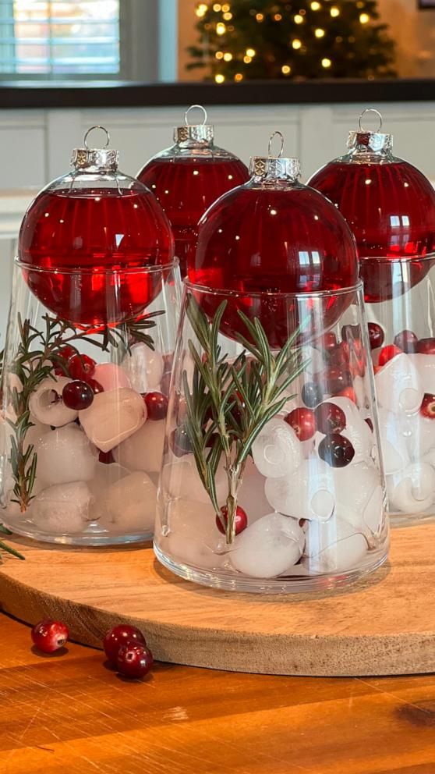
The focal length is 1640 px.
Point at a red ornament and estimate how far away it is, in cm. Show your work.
Location: (274, 252)
Endpoints: (269, 157), (277, 347)
Size in the image = √((277 - 269)² + (347 - 157)²) = 190 px
True size ≈ 8.9 cm
Depth = focal length · true size / size in the image = 1640 · 8.9 / 190 = 76.8 cm
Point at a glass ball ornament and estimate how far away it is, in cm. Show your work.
Location: (94, 240)
Endpoints: (86, 323), (102, 128)
Size in the image = √((102 - 86)² + (323 - 128)²) = 196 px
True size ≈ 9.8 cm
Depth = focal length · true size / size in the image = 1640 · 9.8 / 196 = 82.0 cm
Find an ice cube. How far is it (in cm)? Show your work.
Location: (268, 547)
Endpoints: (232, 566), (300, 528)
Size in the image = √((300 - 232)² + (566 - 528)²) = 78 px
True size ≈ 3.7 cm
Depth = focal length · true size / size in the image = 1640 · 3.7 / 78 = 77.8 cm
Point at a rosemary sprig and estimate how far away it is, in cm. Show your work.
Location: (232, 399)
Endpoints: (228, 541), (244, 314)
Size in the image = √((244 - 228)² + (541 - 314)²) = 228 px
True size ≈ 10.6 cm
Depth = focal length · true size / size in the image = 1640 · 10.6 / 228 = 76.2 cm
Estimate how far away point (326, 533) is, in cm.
77.3
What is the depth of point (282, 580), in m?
0.785
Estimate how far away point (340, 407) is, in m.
0.773
